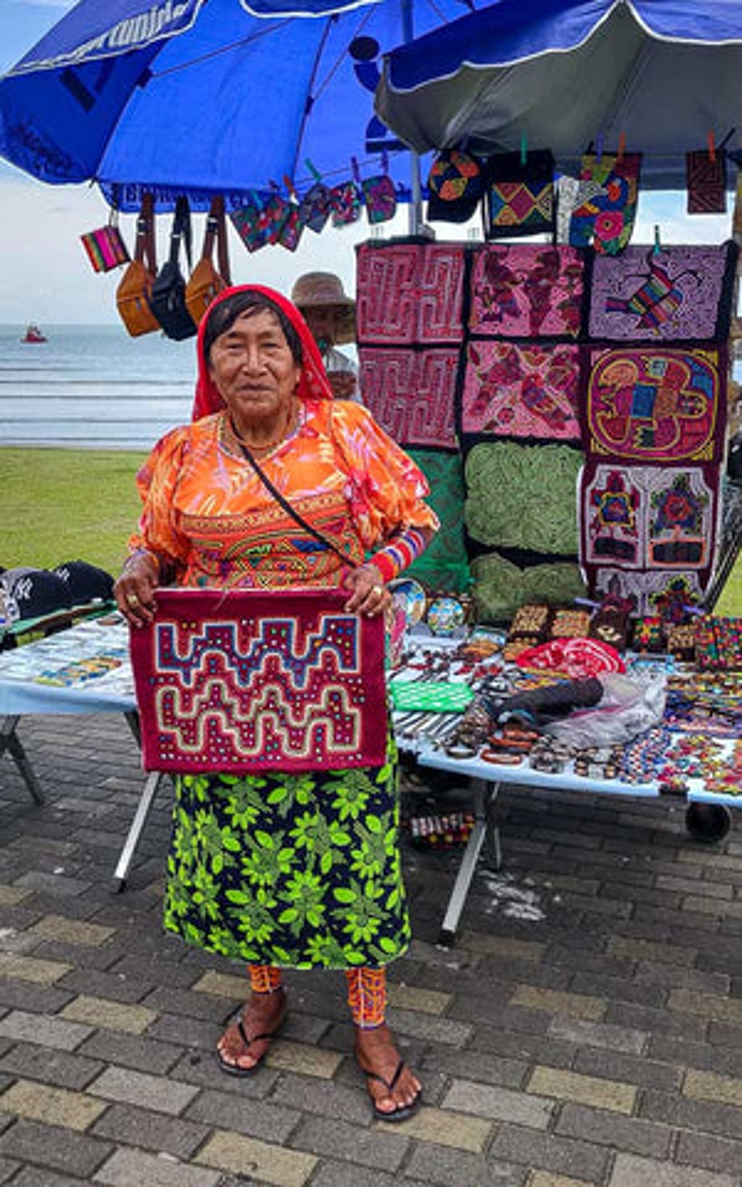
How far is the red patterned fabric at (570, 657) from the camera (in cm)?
380.1
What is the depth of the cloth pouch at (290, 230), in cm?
587.9
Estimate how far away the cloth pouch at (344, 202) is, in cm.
570.7
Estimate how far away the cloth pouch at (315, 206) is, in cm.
573.8
